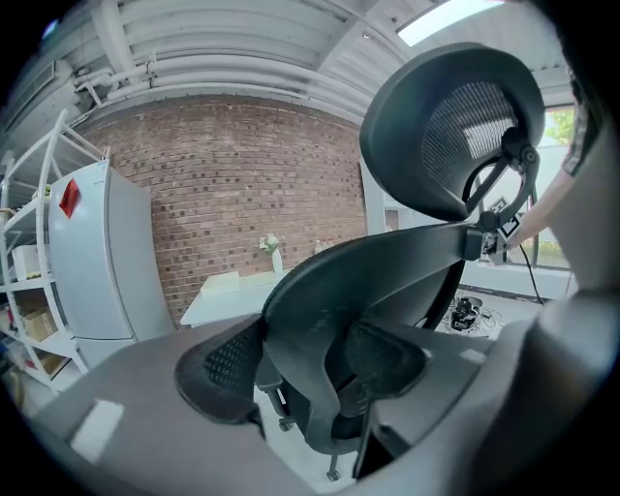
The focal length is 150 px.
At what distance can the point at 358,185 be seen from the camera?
1711 millimetres

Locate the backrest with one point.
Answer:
(320, 292)

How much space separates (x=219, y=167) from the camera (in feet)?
3.333

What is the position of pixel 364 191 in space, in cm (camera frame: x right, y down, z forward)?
(68.8, -67.0, 166.5)

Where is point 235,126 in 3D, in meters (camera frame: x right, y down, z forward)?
(-0.660, -1.090, 1.030)

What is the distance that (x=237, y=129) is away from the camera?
1042 mm

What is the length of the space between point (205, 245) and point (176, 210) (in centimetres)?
36.7

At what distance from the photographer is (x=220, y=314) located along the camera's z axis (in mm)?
600

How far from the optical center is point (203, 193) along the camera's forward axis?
0.983 metres

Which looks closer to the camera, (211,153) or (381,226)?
(211,153)

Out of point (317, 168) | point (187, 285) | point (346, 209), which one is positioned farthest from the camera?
point (346, 209)

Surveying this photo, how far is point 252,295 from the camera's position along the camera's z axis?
0.796 meters

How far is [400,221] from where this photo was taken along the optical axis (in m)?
2.011

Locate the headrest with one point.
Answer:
(455,127)

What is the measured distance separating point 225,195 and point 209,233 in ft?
1.104

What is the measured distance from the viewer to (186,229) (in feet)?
3.087

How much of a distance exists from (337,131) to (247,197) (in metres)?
1.398

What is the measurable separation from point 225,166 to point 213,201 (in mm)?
314

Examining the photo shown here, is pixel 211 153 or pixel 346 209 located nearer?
pixel 211 153
